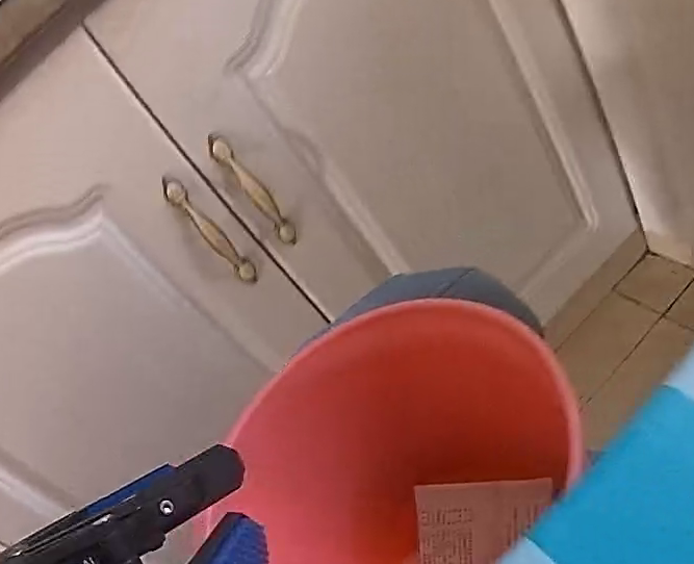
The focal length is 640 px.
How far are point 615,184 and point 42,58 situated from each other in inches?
27.17

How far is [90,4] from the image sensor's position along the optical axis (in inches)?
17.58

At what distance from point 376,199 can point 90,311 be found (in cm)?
29.5

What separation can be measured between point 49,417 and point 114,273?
0.151 m

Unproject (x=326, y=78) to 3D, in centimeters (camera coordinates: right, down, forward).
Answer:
(-2.5, -18.4, 56.6)

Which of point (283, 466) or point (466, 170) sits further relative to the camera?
point (466, 170)

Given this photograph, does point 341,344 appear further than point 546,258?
No

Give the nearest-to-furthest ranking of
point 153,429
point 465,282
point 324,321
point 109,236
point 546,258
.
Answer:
point 465,282 < point 109,236 < point 153,429 < point 324,321 < point 546,258

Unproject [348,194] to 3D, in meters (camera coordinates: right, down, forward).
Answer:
(-0.001, -0.085, 0.621)

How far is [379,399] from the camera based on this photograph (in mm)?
399

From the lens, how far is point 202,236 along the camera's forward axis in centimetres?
57.0

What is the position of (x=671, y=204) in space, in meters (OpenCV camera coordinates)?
(0.407, -0.107, 0.739)

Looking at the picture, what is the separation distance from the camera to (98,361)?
557 mm

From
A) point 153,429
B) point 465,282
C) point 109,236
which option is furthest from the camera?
point 153,429

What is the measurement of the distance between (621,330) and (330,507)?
0.615 metres

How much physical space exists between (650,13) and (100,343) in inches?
23.59

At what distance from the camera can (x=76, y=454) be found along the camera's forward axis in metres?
0.573

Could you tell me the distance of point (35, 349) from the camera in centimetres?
52.4

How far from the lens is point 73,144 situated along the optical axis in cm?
48.6

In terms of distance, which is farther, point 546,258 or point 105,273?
point 546,258

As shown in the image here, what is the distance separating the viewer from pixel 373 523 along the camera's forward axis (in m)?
0.434

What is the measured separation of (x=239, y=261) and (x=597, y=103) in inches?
18.33

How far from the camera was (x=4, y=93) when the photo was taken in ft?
1.445
